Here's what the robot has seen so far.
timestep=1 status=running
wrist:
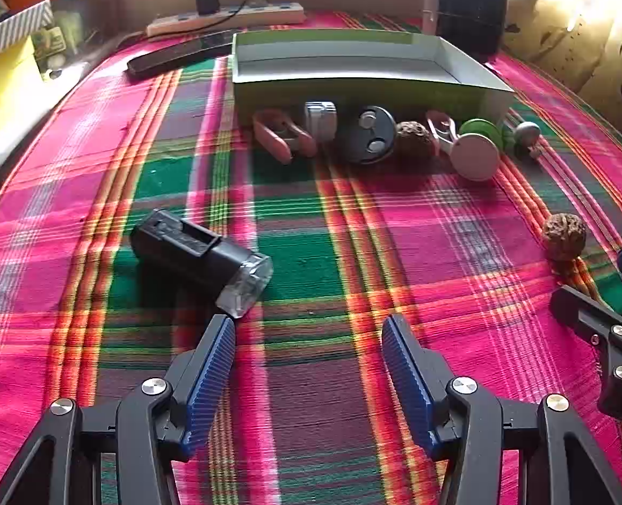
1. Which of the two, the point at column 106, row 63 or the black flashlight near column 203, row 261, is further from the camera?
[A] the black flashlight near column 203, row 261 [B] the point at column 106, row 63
B
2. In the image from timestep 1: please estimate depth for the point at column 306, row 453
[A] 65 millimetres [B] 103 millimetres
B
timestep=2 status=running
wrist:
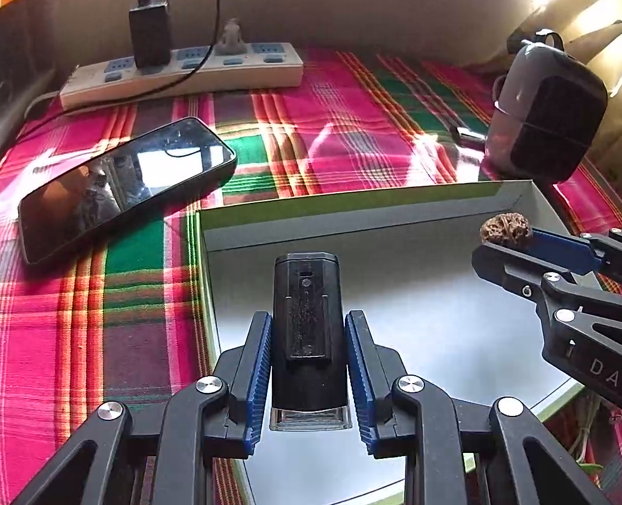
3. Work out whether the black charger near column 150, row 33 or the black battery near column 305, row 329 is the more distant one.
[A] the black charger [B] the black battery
A
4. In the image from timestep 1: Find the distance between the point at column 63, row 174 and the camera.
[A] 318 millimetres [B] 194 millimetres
B
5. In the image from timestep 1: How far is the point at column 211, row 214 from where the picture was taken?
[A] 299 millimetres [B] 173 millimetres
B
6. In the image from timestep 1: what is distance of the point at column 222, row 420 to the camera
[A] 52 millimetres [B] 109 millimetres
B
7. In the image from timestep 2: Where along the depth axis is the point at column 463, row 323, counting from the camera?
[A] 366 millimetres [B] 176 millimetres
B
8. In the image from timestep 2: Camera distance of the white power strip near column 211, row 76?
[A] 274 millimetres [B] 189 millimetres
A
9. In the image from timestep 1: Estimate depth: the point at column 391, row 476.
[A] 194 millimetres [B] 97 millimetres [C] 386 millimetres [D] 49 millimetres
B
